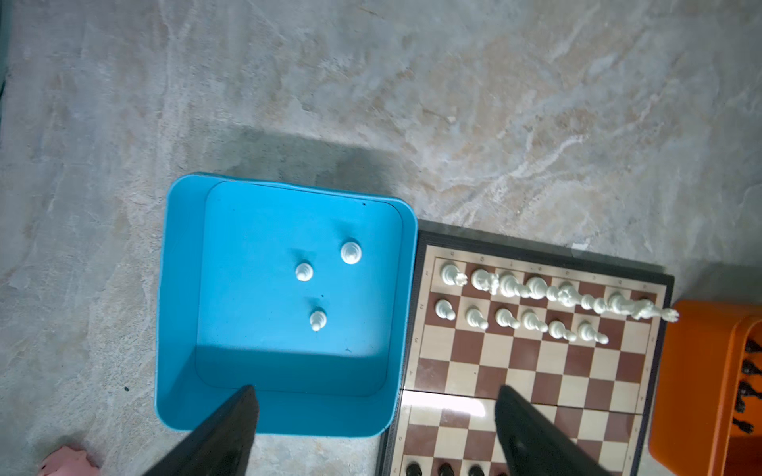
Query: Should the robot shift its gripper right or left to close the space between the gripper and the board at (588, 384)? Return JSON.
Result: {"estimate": "right"}
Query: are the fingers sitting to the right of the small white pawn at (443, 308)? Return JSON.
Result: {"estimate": false}
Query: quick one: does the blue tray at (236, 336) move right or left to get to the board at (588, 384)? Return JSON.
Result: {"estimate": "right"}
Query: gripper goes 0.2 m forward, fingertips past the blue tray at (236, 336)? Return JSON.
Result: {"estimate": true}
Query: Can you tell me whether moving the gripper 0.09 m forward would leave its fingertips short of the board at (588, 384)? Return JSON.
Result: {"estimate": true}
